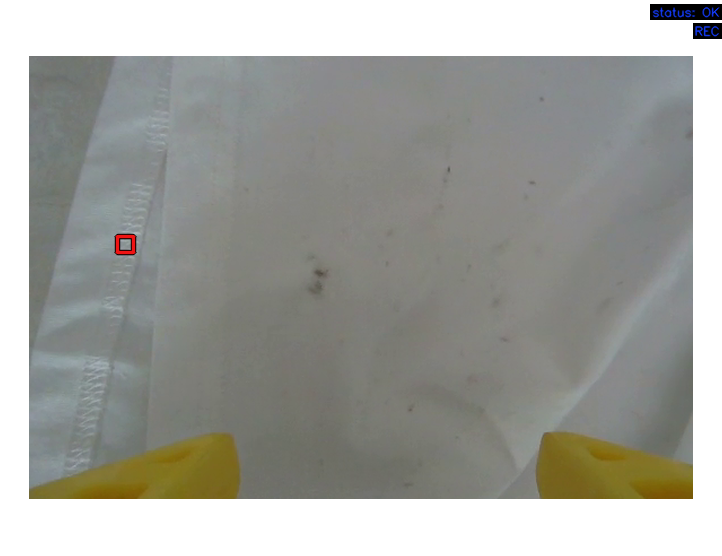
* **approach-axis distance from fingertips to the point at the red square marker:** 6.2 cm
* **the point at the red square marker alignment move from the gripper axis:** 8.1 cm to the left / 2.5 cm up
